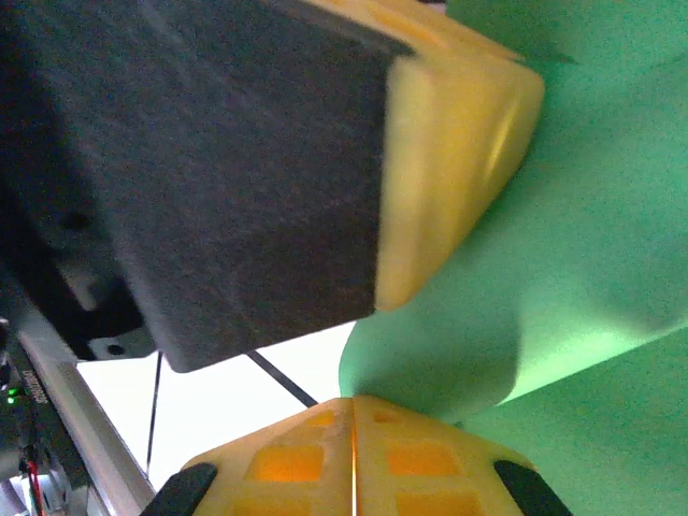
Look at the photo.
**Question:** In the eye-in-hand camera, how far vertically is the green paper @ (567, 278) from the gripper's approach line? Use a full sentence.
**Answer:** To bring the jaws onto the green paper @ (567, 278) vertically in the wrist view, the gripper should travel 4.0 cm up.

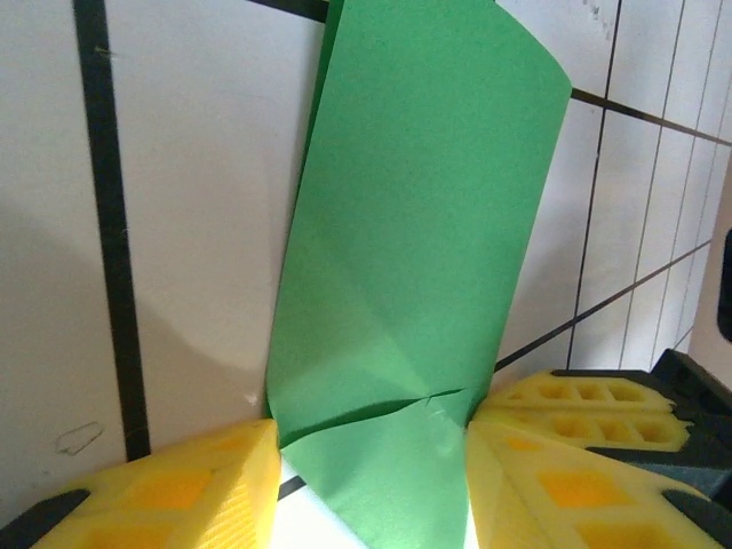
**Question:** In the eye-in-hand camera, how far vertically is the green sheet @ (440, 102) from the gripper's approach line? Use a full sentence.
**Answer:** To bring the jaws onto the green sheet @ (440, 102) vertically in the wrist view, the gripper should travel 6.1 cm up.

